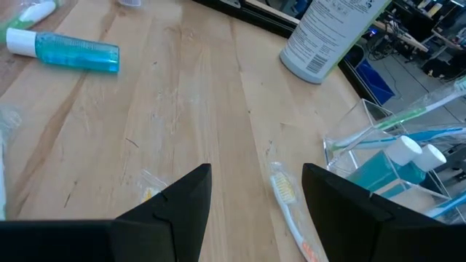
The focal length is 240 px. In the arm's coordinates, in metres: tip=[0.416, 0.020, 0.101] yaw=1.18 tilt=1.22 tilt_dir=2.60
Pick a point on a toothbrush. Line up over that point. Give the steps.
Toothbrush: at (285, 202)
Where the gripper would land: (196, 251)
Gap right in the image ~ 0.085 m
Gap up in the image ~ 0.058 m
Image right, in the arm's axes = (cos(yaw), sin(yaw)) = (cos(1.18), sin(1.18)) = (0.381, 0.925)
Image up, in the arm's axes = (-sin(yaw), cos(yaw)) = (-0.925, 0.381)
Move = gap right * image right + gap up * image up = 0.085 * (0.381, 0.925) + 0.058 * (-0.925, 0.381) = (-0.021, 0.101) m
Goal = tip + move = (0.416, 0.020) + (-0.021, 0.101) = (0.395, 0.121) m
Distance to move = sqrt((-0.021)**2 + 0.101**2) = 0.103 m
Lined up already (within 0.02 m)? 0.103 >= 0.02, so no
